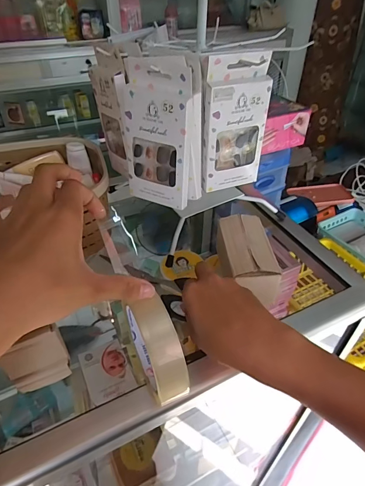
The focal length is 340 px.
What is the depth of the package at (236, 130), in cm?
36.0
